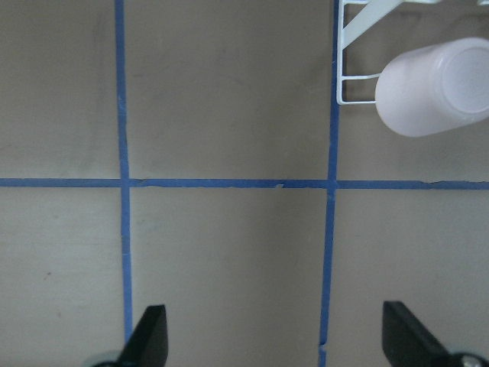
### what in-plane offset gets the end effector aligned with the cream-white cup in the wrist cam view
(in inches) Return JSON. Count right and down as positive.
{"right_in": 4.6, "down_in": -4.4}

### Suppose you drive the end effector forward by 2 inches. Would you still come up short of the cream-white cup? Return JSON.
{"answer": true}

